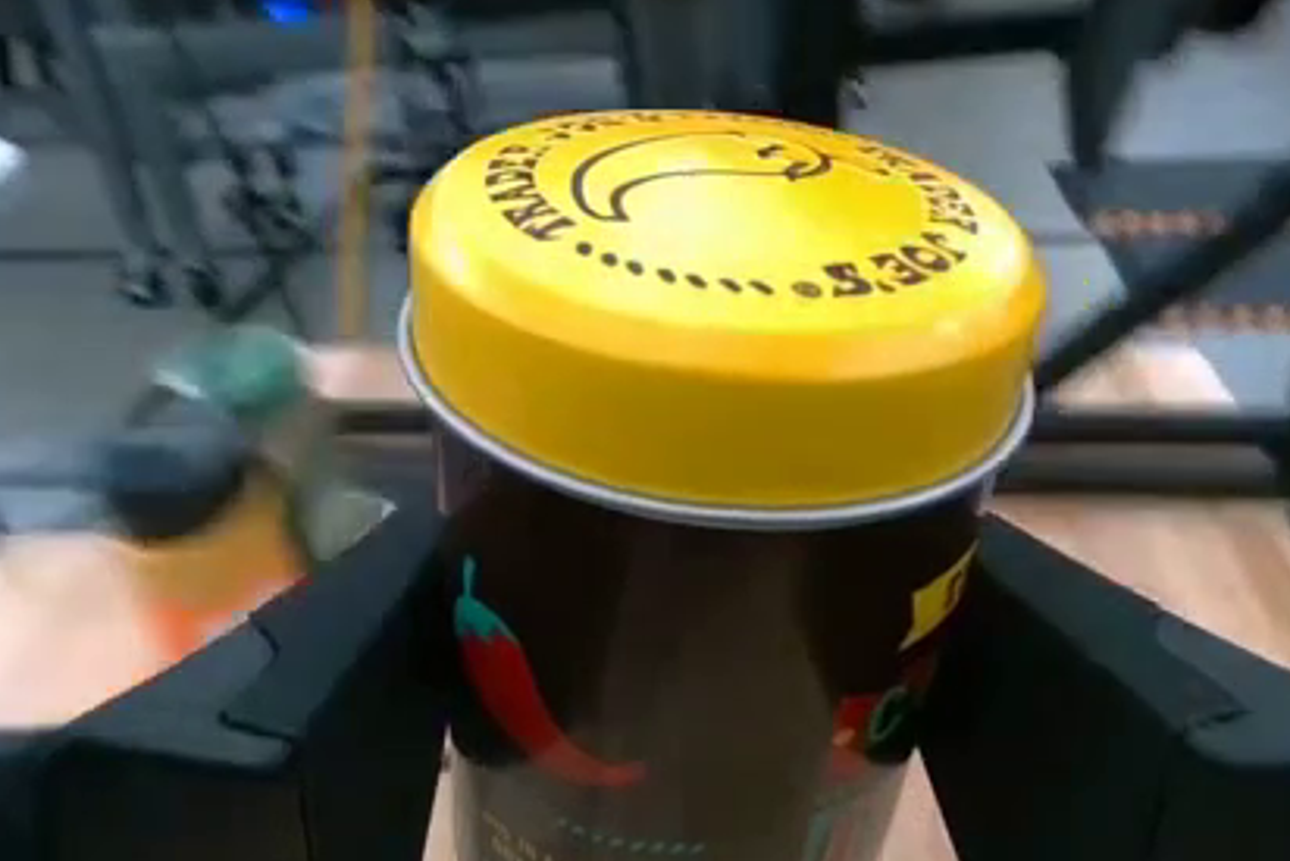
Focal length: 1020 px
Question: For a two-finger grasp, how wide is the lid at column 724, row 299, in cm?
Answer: 4.1 cm

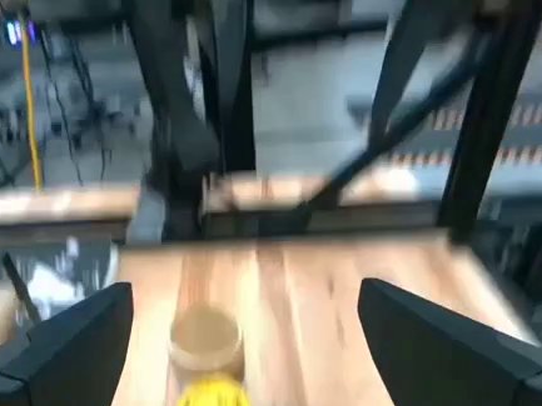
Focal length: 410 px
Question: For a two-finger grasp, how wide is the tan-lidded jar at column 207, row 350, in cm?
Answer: 5.3 cm

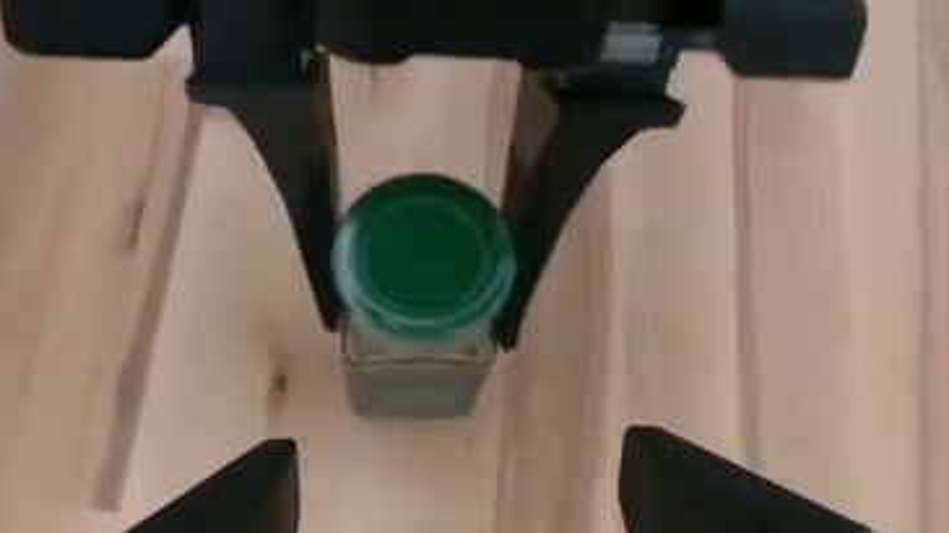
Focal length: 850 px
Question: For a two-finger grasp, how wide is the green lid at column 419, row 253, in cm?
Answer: 4.4 cm

